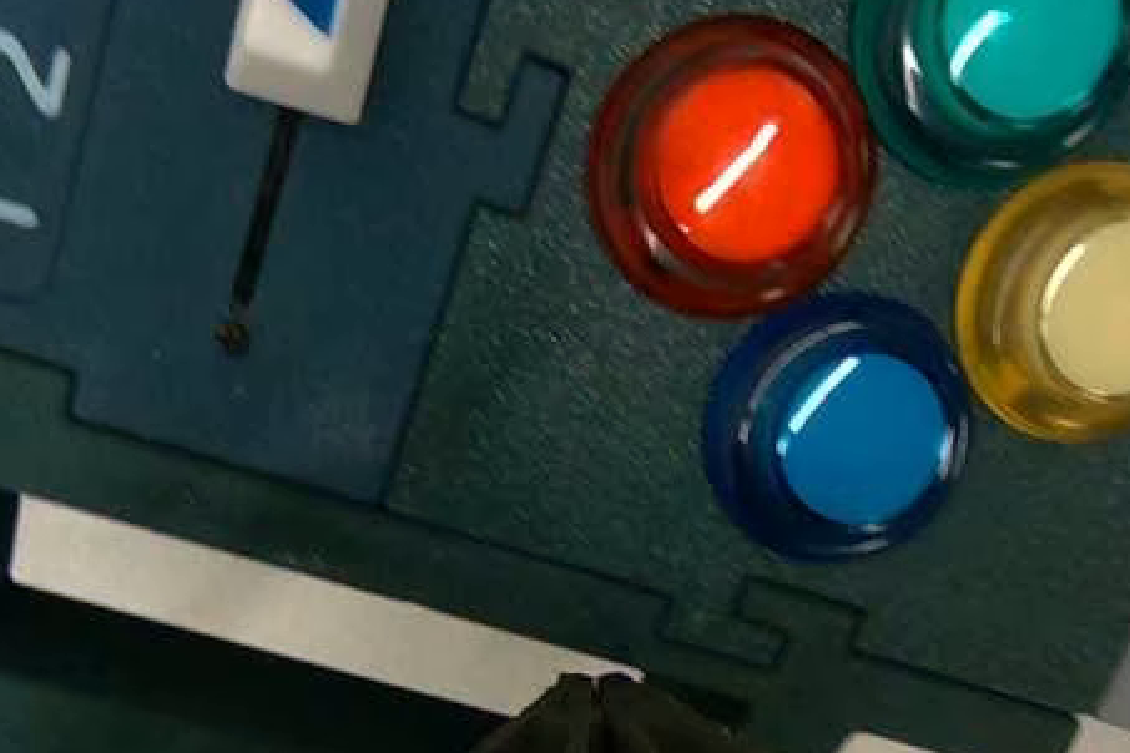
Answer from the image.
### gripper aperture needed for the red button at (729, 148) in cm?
Around 3.0 centimeters

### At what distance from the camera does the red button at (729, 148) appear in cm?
Around 10.9 centimeters

